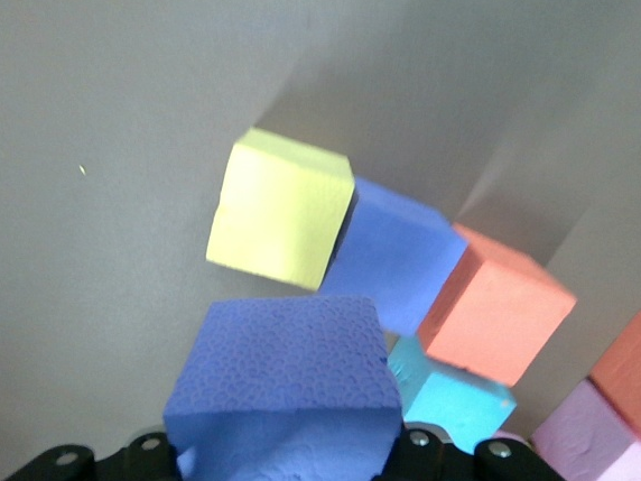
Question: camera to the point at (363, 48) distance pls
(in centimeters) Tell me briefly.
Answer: The point at (363, 48) has a depth from the camera of 23.7 centimeters.

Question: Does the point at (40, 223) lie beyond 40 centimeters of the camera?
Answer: no

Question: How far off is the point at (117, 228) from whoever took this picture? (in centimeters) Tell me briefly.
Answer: In camera coordinates, the point at (117, 228) has a depth of 27.1 centimeters.

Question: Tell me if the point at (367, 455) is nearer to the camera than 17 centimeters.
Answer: yes

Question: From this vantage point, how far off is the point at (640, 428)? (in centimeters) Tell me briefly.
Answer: The point at (640, 428) appears at a camera distance of 26.7 centimeters.

